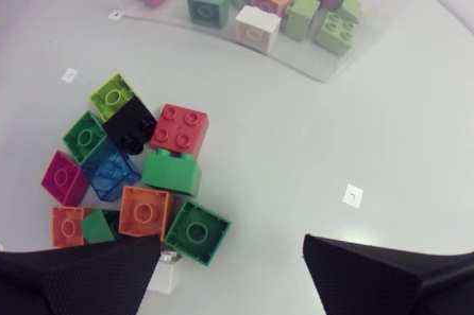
In reality, the dark green brick near x=198, y=230 is 3.2 cm wide.
Straight-line distance, the white brick near x=163, y=278 to the orange brick near x=144, y=210: 4.6 cm.
